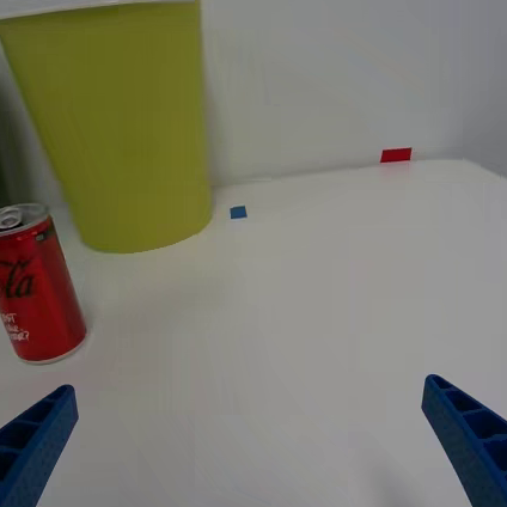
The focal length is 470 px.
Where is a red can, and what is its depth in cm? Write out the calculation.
Position in the image: (24, 263)
Endpoints: (3, 208), (53, 359)
Size in pixels = √((53 − 3)² + (359 − 208)²) = 159 px
Real size ≈ 11.2 cm
Depth = focal length × real size / size in pixels = 470 × 11.2 / 159 = 33.1 cm
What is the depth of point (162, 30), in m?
0.401
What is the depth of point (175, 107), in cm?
44.2
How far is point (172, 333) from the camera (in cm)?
35.7
